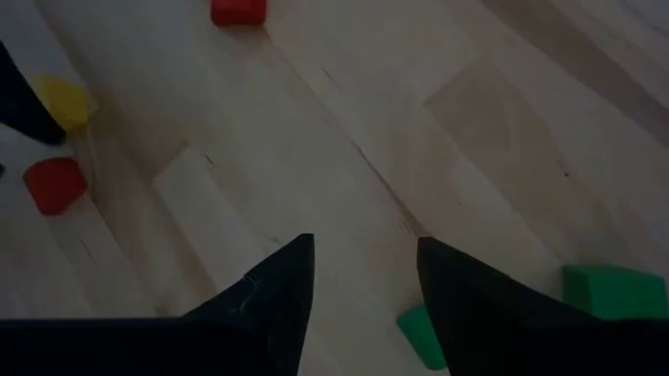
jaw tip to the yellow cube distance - 0.273 m
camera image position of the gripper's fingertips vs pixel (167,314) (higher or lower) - Higher
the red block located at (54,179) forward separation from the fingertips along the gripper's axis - 0.141 m
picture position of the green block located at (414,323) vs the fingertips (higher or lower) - Lower
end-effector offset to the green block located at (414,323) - Right by 0.031 m / down by 0.078 m / forward by 0.053 m
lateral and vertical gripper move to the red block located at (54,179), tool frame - Left by 0.220 m / down by 0.025 m
